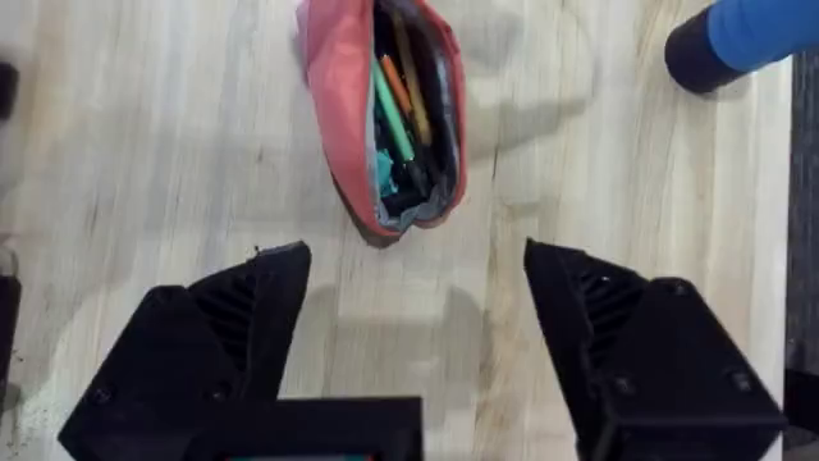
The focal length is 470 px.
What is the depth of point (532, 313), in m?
0.433
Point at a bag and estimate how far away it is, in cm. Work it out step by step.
Location: (399, 172)
Edge pixels: (320, 128), (463, 96)
Span in pixels = sqrt((463 - 320)^2 + (128 - 96)^2) = 147 px
True span: about 11.1 cm
Depth = focal length * true span / span in pixels = 470 * 11.1 / 147 = 35.5 cm
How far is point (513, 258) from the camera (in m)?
0.434
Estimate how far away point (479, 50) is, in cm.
44.3
